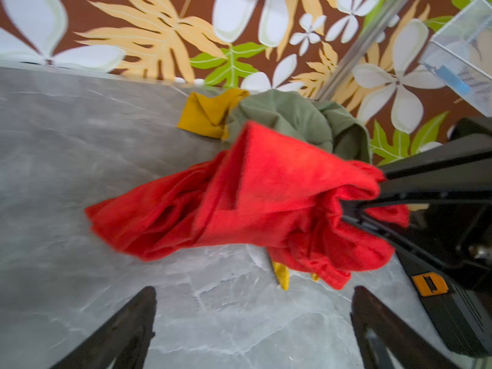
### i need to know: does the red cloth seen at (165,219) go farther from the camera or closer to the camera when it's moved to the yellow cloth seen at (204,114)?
farther

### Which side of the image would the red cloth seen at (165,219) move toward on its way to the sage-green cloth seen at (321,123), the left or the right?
right

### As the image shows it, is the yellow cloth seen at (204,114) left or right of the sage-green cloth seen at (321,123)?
left

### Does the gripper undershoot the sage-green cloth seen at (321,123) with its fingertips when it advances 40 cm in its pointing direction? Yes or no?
No

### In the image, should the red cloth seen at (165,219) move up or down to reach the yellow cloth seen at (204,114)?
up

